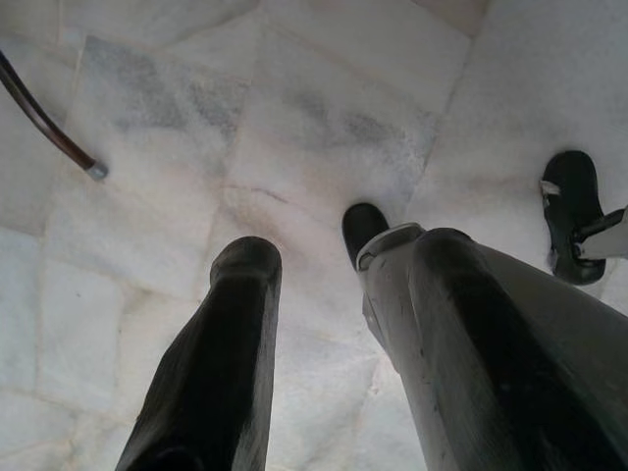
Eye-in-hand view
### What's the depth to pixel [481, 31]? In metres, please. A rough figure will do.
0.54 m

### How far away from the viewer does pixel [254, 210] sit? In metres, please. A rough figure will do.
0.59 m

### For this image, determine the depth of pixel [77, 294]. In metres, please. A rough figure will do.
0.64 m

